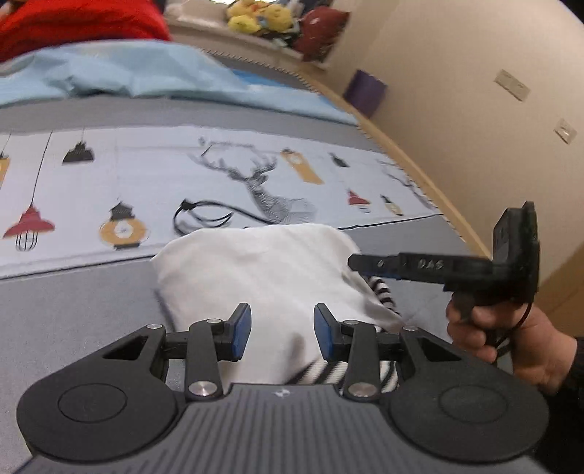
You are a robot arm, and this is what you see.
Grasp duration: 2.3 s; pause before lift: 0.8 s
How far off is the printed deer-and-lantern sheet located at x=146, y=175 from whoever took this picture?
Approximately 370 mm
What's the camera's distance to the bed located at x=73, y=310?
Approximately 206 mm
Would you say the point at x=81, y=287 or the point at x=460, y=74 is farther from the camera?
The point at x=460, y=74
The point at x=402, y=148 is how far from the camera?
Approximately 1265 mm
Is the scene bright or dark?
Bright
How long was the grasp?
2.3 s
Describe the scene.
A wrist-level view looks over a bed with a grey and white printed sheet, with a pale cloth in front of dark gripper jaws. On the right, a hand holds another black device near the cloth. Red and light blue fabrics lie toward the back, beside a plain beige wall.
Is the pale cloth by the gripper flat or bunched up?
Bunched up
